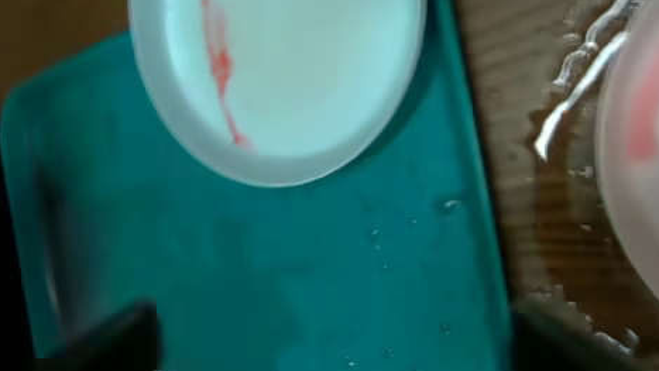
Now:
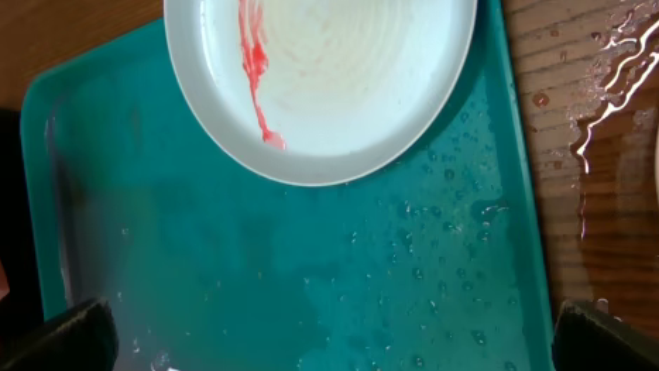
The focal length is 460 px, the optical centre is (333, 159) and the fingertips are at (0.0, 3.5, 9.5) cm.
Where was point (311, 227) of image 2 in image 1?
[282, 227]
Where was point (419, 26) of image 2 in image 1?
[377, 29]
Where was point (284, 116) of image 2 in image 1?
[252, 119]
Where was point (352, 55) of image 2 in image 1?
[314, 58]
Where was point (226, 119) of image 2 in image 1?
[195, 124]
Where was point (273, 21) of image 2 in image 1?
[237, 28]
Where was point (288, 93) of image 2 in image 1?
[255, 97]
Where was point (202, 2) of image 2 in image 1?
[167, 10]
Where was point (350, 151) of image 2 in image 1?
[317, 151]
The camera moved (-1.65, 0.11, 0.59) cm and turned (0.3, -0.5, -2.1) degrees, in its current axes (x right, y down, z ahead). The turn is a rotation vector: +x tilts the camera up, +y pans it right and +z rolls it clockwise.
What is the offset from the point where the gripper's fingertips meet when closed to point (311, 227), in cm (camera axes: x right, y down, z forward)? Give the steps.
In image 1: (282, 227)
Lens distortion: small
Without the rotation = (282, 227) rotated by (-0.3, 0.5, 2.1) degrees = (284, 228)
Disparity in x = 284 − 311 = -27 px
Pixels from centre = 284 − 333 = -49 px
Depth = (focal length × move right − pixels from centre × move ahead) ÷ disparity = (460 × (-1.65) − (-49) × 0.59) ÷ (-27) = (-759 − (-28.91)) ÷ (-27) = -730.09 ÷ (-27) = 27.0 cm
Right of the camera = (x − centre x) × depth ÷ focal length = (311 − 333) × 27.0 ÷ 460 = -1.3 cm
Down from the camera = (y − centre y) × depth ÷ focal length = (227 − 159) × 27.0 ÷ 460 = 4.0 cm
Offset = (right, down, depth) − fingertips = (-1.3, 4.0, 27.0) − (0.0, 3.5, 9.5) = (-1.3, 0.5, 17.5) cm
Is that point where the fingertips would close? no
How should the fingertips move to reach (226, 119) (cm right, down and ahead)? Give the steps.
In image 1: (195, 124)
Lens distortion: small
Without the rotation = (195, 124) rotated by (-0.3, 0.5, 2.1) degrees = (201, 122)
Disparity in x = 201 − 226 = -25 px
Pixels from centre = 201 − 333 = -132 px
Depth = (focal length × move right − pixels from centre × move ahead) ÷ disparity = (460 × (-1.65) − (-132) × 0.59) ÷ (-25) = (-759 − (-77.88)) ÷ (-25) = -681.12 ÷ (-25) = 27.2 cm
Right of the camera = (x − centre x) × depth ÷ focal length = (226 − 333) × 27.2 ÷ 460 = -6.3 cm
Down from the camera = (y − centre y) × depth ÷ focal length = (119 − 159) × 27.2 ÷ 460 = -2.4 cm
Offset = (right, down, depth) − fingertips = (-6.3, -2.4, 27.2) − (0.0, 3.5, 9.5) = (-6.3, -5.9, 17.7) cm
Is that point where the fingertips would close? no
